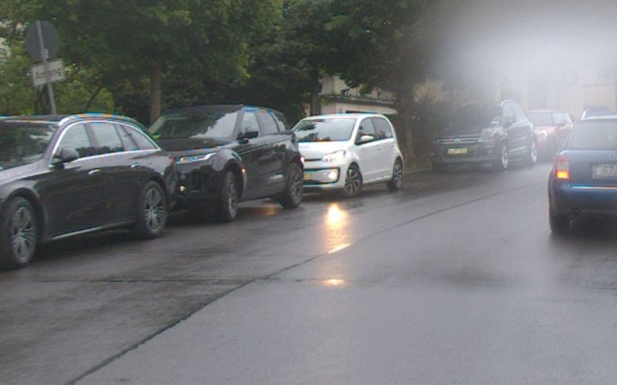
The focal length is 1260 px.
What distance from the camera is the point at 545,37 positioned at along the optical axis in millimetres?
53059

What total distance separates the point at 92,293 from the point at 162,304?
121 centimetres

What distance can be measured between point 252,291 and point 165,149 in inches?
247

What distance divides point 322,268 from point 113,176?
3807mm

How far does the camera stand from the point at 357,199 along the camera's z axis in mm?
21504

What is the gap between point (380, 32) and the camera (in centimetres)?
3169

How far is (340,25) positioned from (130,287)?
2052 centimetres

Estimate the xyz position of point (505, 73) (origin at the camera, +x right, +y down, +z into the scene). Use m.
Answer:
(7.95, -4.57, 50.50)

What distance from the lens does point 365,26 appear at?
33503 millimetres

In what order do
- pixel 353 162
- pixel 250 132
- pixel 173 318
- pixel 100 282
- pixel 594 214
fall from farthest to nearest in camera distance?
pixel 353 162 → pixel 250 132 → pixel 594 214 → pixel 100 282 → pixel 173 318

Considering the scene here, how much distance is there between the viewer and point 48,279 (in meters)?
12.0

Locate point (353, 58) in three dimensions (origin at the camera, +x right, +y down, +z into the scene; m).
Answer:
(1.21, -3.42, 33.62)

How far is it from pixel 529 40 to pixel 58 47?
128ft

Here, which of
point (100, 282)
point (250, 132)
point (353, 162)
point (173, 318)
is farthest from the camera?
point (353, 162)

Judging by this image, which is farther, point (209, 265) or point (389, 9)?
point (389, 9)

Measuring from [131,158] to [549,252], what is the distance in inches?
207

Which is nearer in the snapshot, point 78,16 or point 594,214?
point 594,214

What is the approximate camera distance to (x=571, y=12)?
51.8 meters

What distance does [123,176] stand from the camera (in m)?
14.8

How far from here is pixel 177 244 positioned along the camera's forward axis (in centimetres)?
1476

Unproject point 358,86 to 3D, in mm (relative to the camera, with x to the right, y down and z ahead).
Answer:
(1416, -2851, 35558)

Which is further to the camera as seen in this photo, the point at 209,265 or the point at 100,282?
the point at 209,265

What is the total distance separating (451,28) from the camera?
3347 cm
